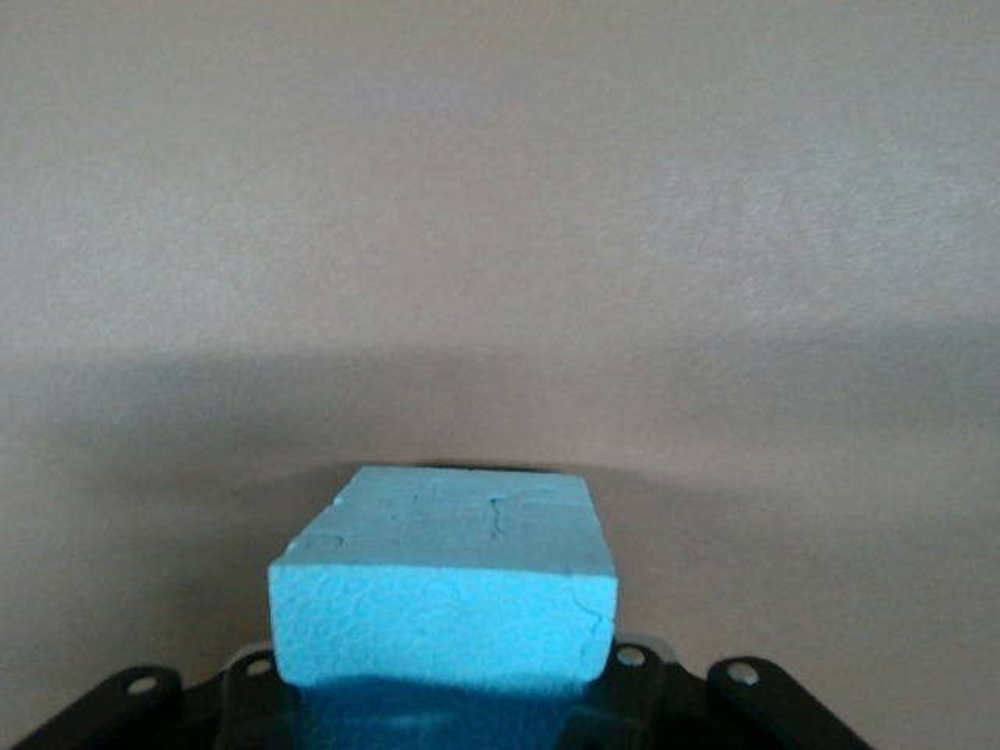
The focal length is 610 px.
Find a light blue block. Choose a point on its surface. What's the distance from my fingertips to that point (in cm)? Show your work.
Where the fingertips would meet: pixel (463, 597), depth ~ 16.4 cm
Light blue block: pixel (435, 577), depth ~ 10.1 cm
Ahead = object depth - fingertip depth = 10.1 - 16.4 = -6.3 cm
Right of the fingertips ~ -0.1 cm
Down from the fingertips ~ -2.6 cm
Straight-line distance = sqrt(ahead**2 + right**2 + down**2) = sqrt((-6.3)**2 + (-0.1)**2 + (-2.6)**2) = 6.8 cm
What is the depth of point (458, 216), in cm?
17.3
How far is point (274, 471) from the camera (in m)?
0.183
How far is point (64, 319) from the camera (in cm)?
18.2
